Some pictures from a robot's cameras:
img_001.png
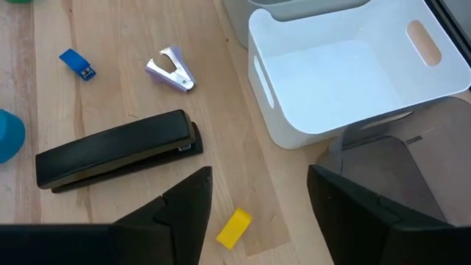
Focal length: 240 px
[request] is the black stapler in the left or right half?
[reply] left
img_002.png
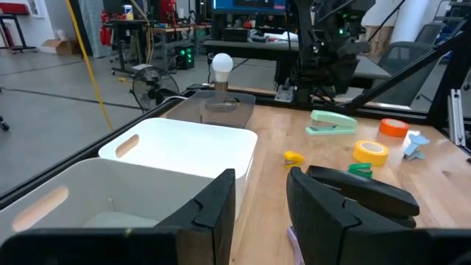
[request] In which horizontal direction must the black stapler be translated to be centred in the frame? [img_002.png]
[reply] left
